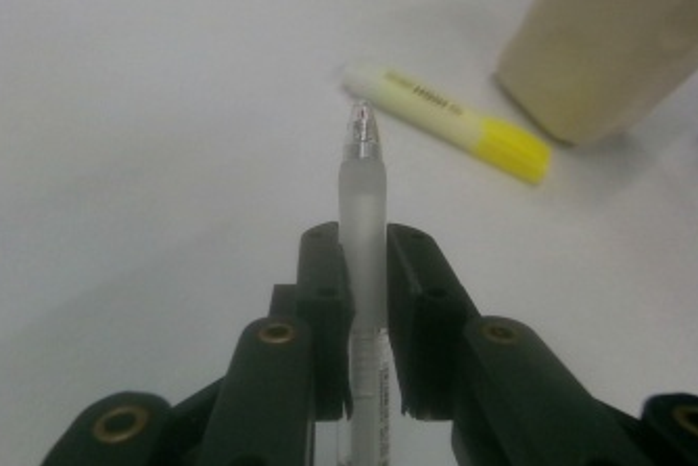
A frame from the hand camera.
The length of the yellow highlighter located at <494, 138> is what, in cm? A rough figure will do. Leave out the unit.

12

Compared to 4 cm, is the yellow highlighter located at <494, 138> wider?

No

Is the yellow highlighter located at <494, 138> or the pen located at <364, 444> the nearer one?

pen

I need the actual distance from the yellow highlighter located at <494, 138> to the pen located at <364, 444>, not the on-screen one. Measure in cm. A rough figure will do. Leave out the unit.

20

